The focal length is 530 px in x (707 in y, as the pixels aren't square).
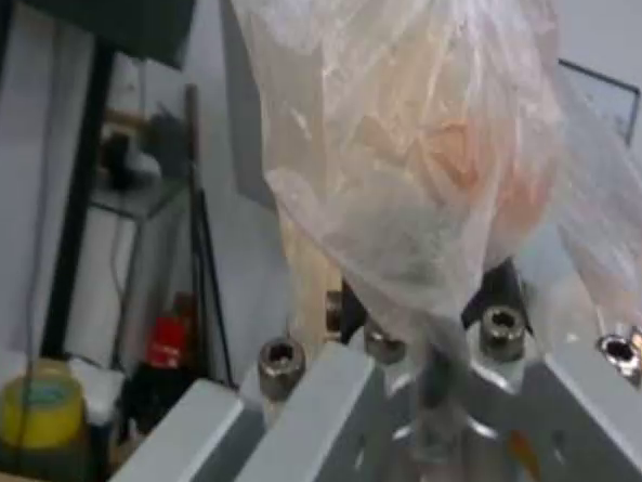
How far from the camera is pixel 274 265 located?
294.7cm

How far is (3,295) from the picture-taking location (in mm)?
1145

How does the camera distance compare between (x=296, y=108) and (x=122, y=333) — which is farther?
(x=122, y=333)

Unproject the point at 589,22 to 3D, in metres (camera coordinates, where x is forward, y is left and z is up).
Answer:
(2.792, -1.500, 0.918)

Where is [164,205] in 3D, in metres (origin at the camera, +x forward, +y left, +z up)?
(2.308, 0.668, 0.118)

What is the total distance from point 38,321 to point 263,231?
65.89 inches

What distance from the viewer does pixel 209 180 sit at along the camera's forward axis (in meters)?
2.910

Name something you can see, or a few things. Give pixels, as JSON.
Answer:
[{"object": "small clear bag", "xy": [408, 77]}]

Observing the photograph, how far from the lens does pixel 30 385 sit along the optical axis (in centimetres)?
95.3

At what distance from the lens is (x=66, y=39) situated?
47.26 inches

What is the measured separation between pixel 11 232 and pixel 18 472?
0.416 m

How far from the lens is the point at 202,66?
9.294ft

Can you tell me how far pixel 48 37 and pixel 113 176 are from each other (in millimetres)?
886

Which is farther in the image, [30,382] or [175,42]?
[175,42]

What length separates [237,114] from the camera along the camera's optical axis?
187.9 centimetres

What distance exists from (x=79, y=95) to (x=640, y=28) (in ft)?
9.430

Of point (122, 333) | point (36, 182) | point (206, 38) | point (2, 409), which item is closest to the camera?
point (2, 409)

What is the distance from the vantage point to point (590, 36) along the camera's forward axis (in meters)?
2.800
